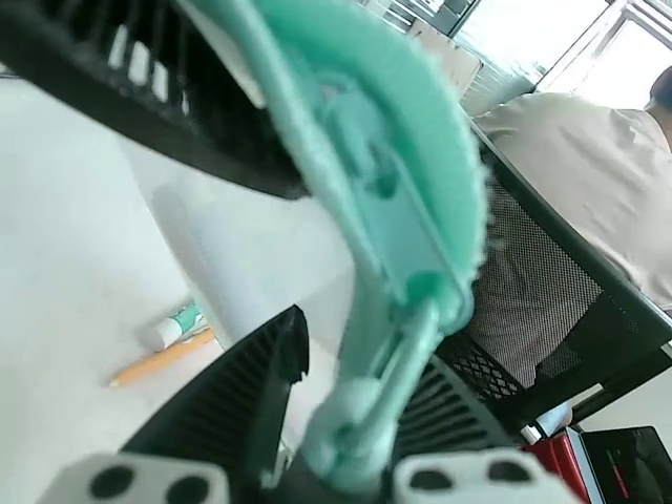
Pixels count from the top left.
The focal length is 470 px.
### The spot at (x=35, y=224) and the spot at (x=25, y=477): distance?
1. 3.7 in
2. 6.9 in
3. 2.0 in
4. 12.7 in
2.

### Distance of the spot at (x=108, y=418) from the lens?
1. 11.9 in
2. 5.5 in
1.

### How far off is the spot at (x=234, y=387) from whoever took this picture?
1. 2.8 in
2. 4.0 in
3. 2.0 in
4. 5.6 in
2.

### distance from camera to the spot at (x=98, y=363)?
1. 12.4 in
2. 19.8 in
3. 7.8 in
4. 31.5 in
1.

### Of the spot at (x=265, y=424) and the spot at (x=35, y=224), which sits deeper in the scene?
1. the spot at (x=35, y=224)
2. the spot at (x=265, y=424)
1.

